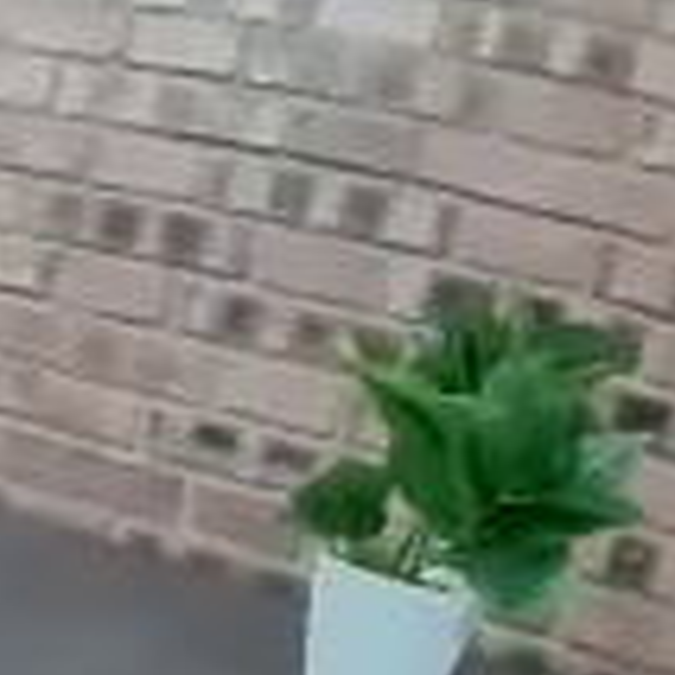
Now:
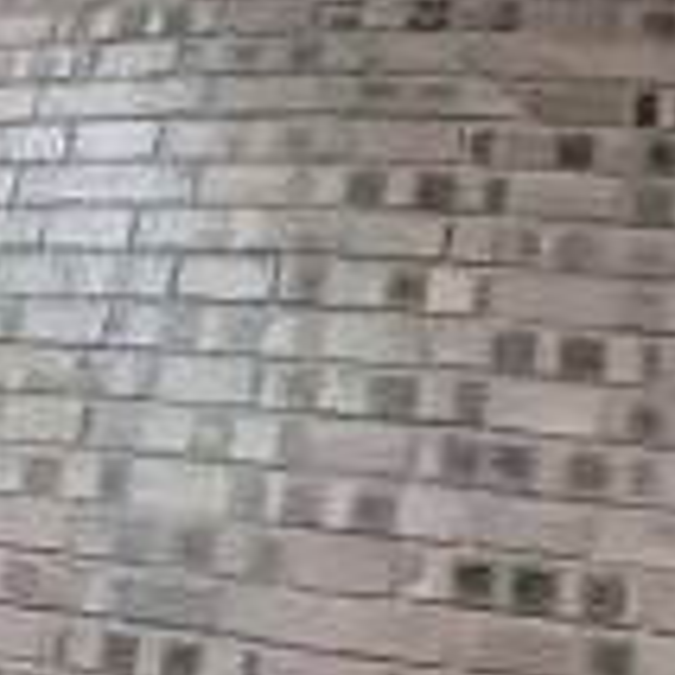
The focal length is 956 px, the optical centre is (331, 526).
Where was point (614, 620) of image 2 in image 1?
out of view
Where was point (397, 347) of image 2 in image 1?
out of view
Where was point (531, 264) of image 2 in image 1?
out of view
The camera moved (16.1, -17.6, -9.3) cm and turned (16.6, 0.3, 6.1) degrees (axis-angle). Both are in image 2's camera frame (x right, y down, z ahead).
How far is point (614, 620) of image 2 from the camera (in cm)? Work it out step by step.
In image 1: out of view, so can't triangulate
Depth ≈ 89.0 cm
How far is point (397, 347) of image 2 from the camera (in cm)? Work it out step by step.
In image 1: out of view, so can't triangulate
Depth ≈ 97.8 cm
